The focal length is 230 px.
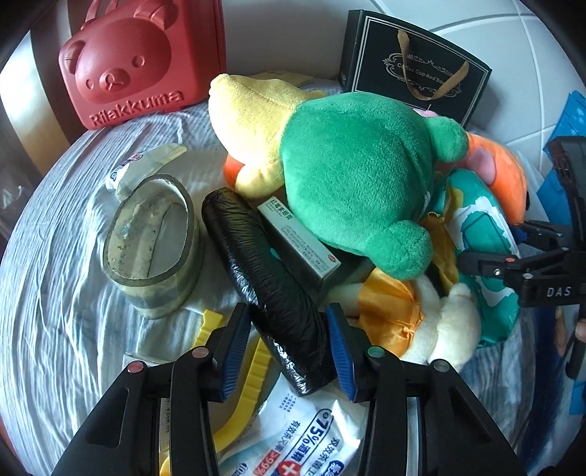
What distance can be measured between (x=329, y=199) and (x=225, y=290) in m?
0.10

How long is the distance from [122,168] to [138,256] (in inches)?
3.37

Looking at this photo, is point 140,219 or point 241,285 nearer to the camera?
point 241,285

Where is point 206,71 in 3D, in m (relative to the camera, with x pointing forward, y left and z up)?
(0.240, 0.122, 0.263)

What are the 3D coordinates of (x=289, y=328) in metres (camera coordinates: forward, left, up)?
(0.109, 0.000, -0.040)

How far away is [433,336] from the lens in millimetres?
108

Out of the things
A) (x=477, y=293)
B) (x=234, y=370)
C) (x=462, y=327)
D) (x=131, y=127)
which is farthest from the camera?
(x=131, y=127)

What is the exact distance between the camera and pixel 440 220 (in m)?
0.14

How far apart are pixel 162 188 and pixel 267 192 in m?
0.09

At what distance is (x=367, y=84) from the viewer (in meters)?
0.30

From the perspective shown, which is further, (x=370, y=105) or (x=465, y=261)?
(x=465, y=261)

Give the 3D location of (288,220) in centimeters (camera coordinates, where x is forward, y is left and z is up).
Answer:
(15.6, 0.1, 2.0)

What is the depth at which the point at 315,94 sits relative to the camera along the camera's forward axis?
0.14 m

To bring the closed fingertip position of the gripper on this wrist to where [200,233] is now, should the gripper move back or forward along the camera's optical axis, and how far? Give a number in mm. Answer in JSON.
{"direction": "forward", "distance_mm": 35}

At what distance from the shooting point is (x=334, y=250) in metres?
0.16

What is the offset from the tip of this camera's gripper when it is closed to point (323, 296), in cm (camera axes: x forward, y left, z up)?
(1.9, -2.3, 0.4)

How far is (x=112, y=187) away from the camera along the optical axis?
0.651 feet

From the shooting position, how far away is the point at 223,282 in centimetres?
16.0

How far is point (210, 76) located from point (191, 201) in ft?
0.86

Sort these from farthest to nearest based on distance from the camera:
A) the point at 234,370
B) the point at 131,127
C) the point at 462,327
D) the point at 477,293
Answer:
the point at 131,127 → the point at 477,293 → the point at 462,327 → the point at 234,370

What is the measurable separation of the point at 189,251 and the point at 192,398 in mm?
89

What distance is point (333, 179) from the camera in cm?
11.7

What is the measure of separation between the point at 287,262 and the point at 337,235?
0.138 feet

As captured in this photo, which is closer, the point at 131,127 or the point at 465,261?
the point at 465,261

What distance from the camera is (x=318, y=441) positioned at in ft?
0.32

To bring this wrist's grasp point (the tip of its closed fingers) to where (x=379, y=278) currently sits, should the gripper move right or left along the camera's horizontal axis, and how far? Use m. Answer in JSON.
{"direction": "right", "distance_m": 0.057}

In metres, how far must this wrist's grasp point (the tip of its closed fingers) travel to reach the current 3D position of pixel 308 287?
0.03
